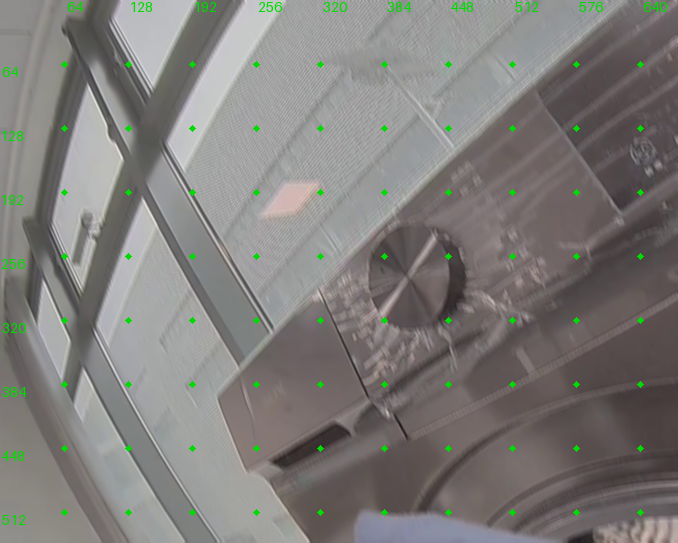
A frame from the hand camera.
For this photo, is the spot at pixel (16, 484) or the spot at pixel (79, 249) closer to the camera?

the spot at pixel (79, 249)

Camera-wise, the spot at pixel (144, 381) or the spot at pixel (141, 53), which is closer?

the spot at pixel (141, 53)

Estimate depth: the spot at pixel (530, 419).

roughly 0.7ft

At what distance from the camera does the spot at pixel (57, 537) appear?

roughly 9.2ft

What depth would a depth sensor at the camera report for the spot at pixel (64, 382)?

roughly 10.0ft

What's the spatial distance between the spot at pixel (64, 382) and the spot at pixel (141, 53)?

roughly 8.1ft

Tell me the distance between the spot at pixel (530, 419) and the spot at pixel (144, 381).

roughly 8.3ft

